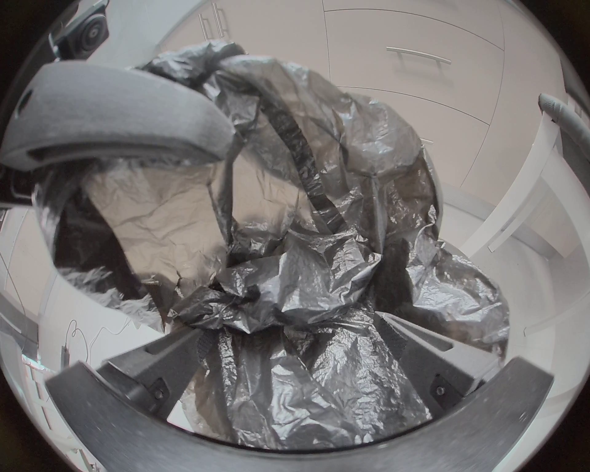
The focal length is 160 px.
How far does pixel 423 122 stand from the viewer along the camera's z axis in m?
0.296

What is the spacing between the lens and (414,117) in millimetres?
300
